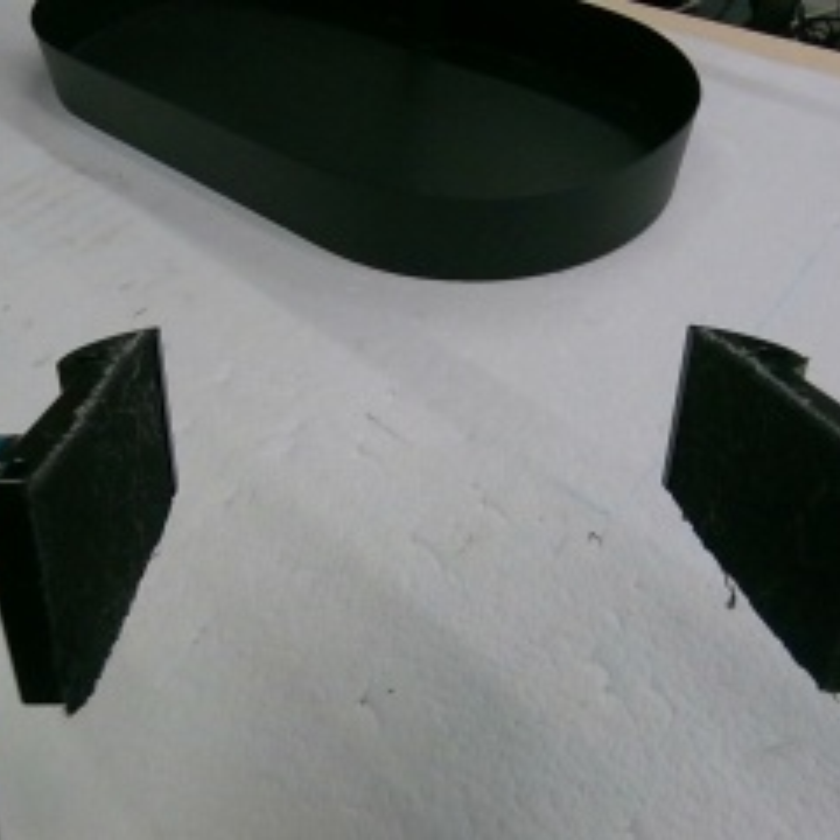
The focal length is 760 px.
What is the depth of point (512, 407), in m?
0.199
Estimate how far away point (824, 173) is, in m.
0.264
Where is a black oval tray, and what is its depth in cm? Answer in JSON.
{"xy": [449, 131], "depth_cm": 29.7}
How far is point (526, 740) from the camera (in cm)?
14.3
